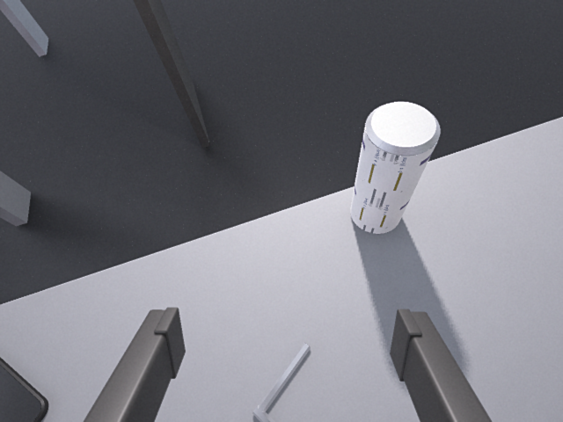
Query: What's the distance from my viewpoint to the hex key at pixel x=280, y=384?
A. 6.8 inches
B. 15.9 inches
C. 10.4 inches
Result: C
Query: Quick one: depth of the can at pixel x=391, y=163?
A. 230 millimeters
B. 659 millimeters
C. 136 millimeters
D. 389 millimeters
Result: A
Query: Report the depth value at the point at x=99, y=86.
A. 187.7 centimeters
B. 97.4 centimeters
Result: A
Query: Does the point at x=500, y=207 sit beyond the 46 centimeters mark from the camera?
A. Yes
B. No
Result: B
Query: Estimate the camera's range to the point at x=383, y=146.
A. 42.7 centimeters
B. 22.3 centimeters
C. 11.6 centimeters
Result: B
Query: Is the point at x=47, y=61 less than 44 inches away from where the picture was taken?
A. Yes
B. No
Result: B
